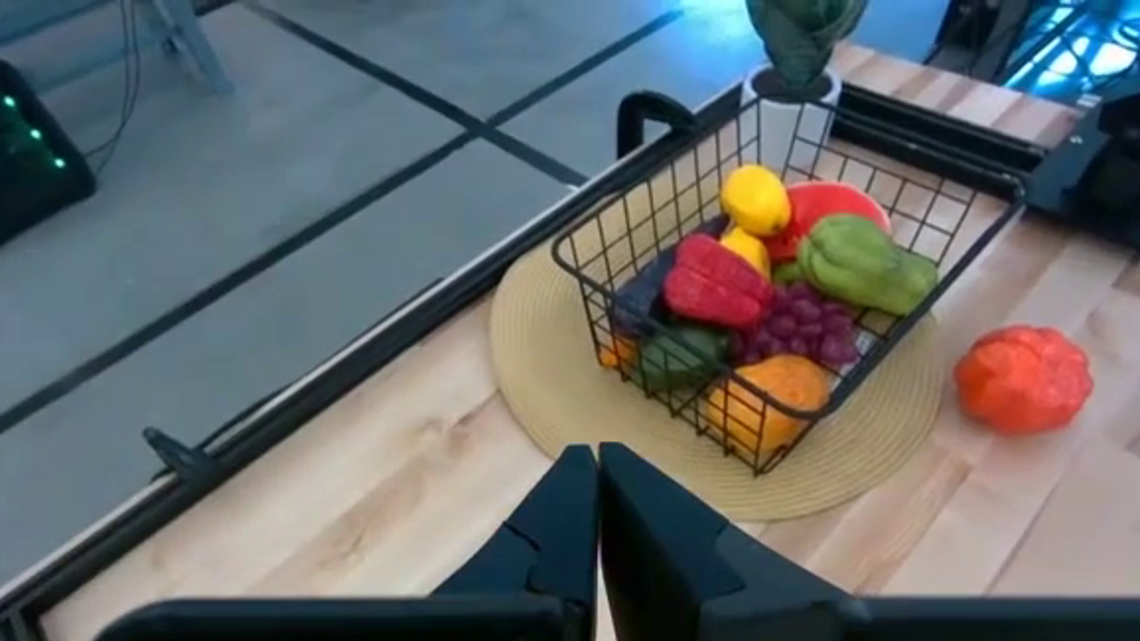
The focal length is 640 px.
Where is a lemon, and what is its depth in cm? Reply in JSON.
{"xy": [756, 198], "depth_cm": 52.6}
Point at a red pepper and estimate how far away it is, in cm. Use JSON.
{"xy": [712, 283], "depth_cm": 46.0}
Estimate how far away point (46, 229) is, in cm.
225.9
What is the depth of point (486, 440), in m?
0.51
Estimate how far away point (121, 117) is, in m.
2.61
